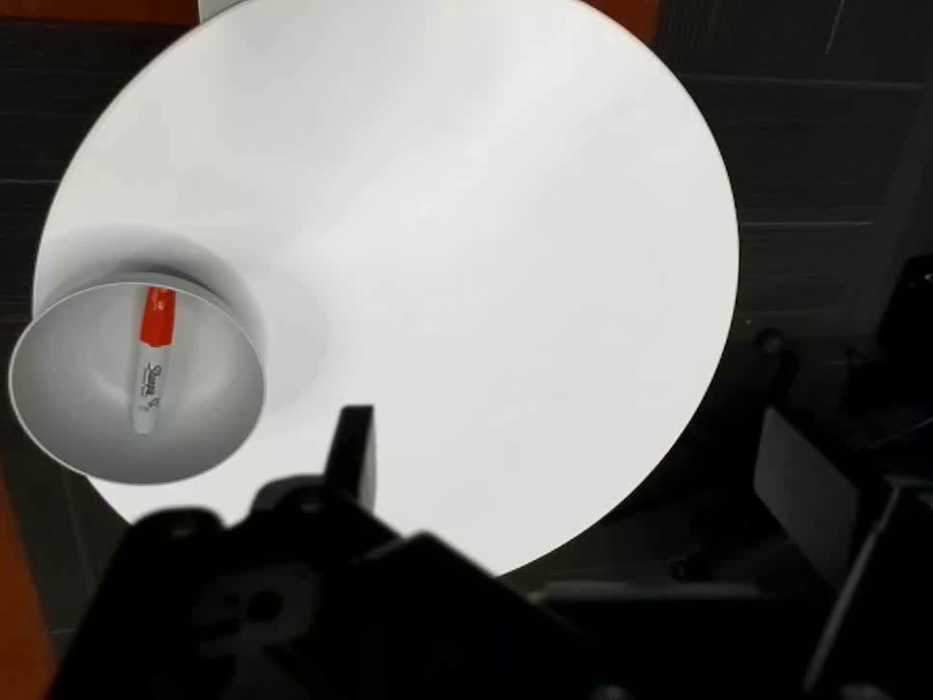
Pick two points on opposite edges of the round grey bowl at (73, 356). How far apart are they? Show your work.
Actual size ≈ 16.0 cm
Edges: (108, 280), (164, 483)
Size in the image = √((164 − 108)² + (483 − 280)²) = 211 px
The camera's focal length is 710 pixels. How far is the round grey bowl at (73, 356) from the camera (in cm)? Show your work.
Distance = focal length × actual size / size in the image = 710 × 16.0 / 211 = 53.8 cm
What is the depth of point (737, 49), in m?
1.316
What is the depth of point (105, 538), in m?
1.547
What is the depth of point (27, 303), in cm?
126.5
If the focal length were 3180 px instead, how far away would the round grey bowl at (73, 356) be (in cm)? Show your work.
Distance = focal length × actual size / size in the image = 3180 × 16.0 / 211 = 241.1 cm
